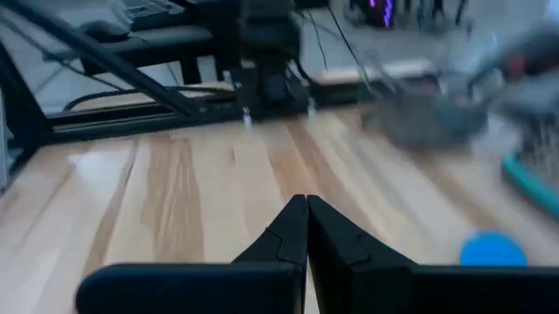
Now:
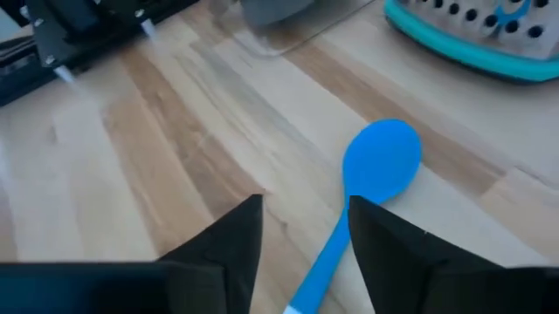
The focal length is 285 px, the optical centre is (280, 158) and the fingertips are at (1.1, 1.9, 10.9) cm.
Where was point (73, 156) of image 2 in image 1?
[246, 174]
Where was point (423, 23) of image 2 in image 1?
[534, 181]
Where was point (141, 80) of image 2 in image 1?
[300, 144]
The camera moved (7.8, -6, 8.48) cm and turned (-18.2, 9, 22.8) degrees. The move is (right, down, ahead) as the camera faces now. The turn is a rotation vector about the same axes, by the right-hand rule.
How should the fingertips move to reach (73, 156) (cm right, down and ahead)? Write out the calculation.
Match in image 1: (246, 174)
Lens distortion: small
With the camera's turn undone = (246, 174) rotated by (18.2, -9, -22.8) degrees = (190, 105)
Disparity in x = 190 − 73 = 117 px
Pixels from centre = 190 − 280 = -90 px
Depth = (focal length × move right − pixels from centre × move ahead) ÷ disparity = (285 × 7.8 − (-90) × 8.48) ÷ 117 = (2223 − (-763.2)) ÷ 117 = 2986.2 ÷ 117 = 25.5 cm
Right of the camera ≈ -18.7 cm
Down from the camera ≈ -0.2 cm
From the fingertips = (right, down, depth) − fingertips = (-18.7, -0.2, 25.5) − (1.1, 1.9, 10.9) = (-19.8, -2.1, 14.6) cm
Would the fingertips close on that exact spot? no
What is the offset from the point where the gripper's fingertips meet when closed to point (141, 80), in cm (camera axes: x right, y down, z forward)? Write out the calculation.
Match in image 1: (300, 144)
Lens distortion: small
With the camera's turn undone = (300, 144) rotated by (18.2, -9, -22.8) degrees = (229, 53)
Disparity in x = 229 − 141 = 88 px
Pixels from centre = 229 − 280 = -51 px
Depth = (focal length × move right − pixels from centre × move ahead) ÷ disparity = (285 × 7.8 − (-51) × 8.48) ÷ 88 = (2223 − (-432.48)) ÷ 88 = 2655.48 ÷ 88 = 30.2 cm
Right of the camera ≈ -14.9 cm
Down from the camera ≈ -8.3 cm
From the fingertips = (right, down, depth) − fingertips = (-14.9, -8.3, 30.2) − (1.1, 1.9, 10.9) = (-16.0, -10.2, 19.3) cm
Would the fingertips close on that exact spot? no
